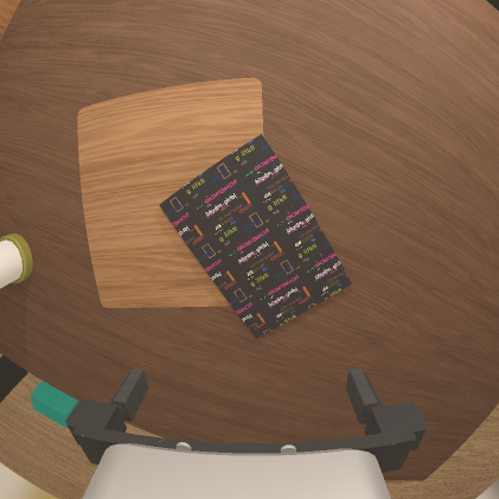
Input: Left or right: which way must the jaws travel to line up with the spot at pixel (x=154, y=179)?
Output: left
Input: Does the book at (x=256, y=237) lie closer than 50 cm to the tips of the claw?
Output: yes
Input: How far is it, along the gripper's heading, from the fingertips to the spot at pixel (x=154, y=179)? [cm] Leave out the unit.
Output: 27.2
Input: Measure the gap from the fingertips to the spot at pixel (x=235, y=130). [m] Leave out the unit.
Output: 0.319
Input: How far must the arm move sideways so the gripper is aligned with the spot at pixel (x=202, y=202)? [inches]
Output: left: 2.8
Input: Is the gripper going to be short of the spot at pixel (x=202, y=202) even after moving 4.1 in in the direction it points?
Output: yes
